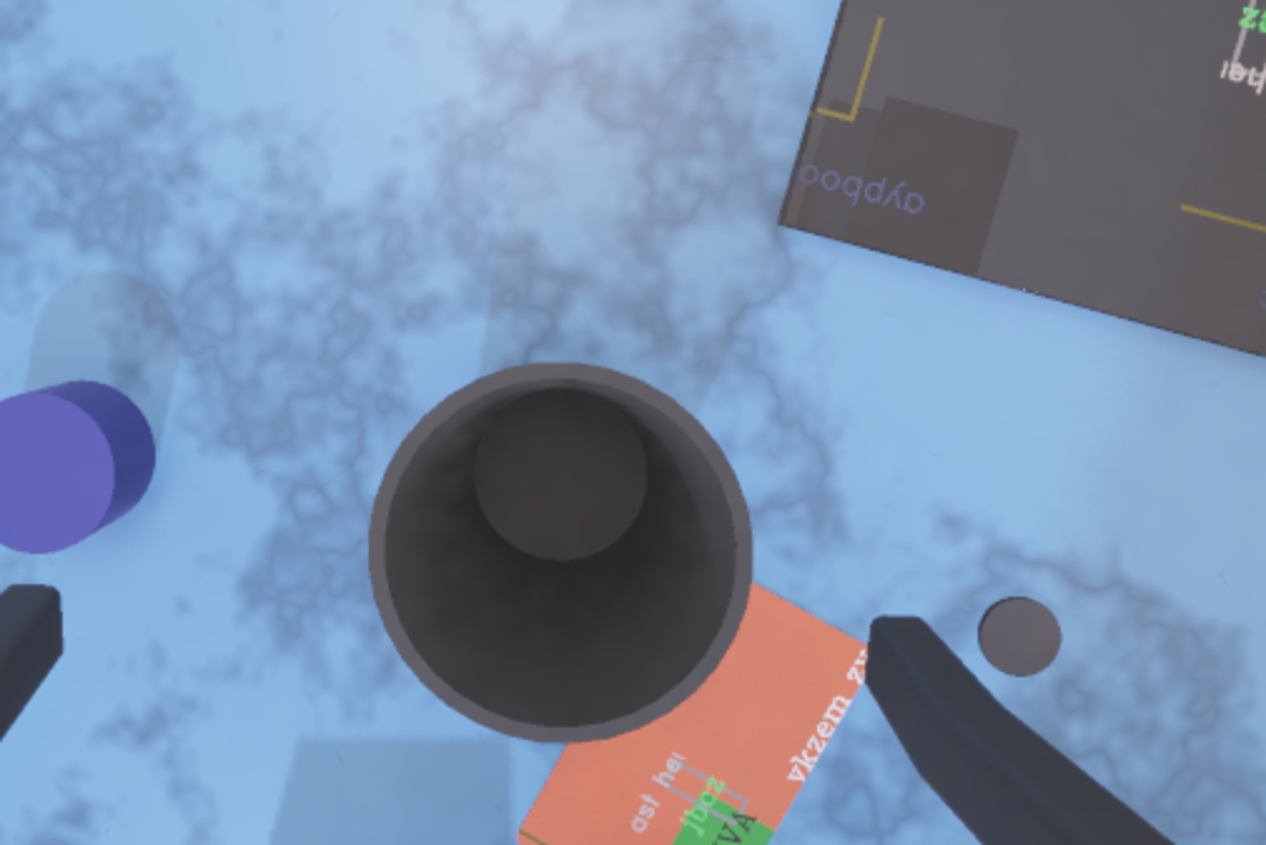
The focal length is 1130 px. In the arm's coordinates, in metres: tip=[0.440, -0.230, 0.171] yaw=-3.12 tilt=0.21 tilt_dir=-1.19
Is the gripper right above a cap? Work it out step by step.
Cap: at (56, 465)
Spot straight below the gripper: (516, 442)
Error right in the picture ≈ -0.104 m
Error up in the picture ≈ -0.007 m
Picture right, in the arm's axes = (cos(yaw), sin(yaw)) = (cos(-3.12), sin(-3.12)) = (-1.000, -0.022)
Picture up, in the arm's axes = (-sin(yaw), cos(yaw)) = (0.022, -1.000)
Move = error right · picture right + error up · picture up = -0.104 · (-1.000, -0.022) + (-0.007) · (0.022, -1.000) = (0.104, 0.009) m
Goal = tip + move = (0.440, -0.230) + (0.104, 0.009) = (0.544, -0.221) m
Length of the move = √(0.104² + 0.009²) = 0.104 m
Lined up (within 0.02 m)? 0.104 ≥ 0.02, so no
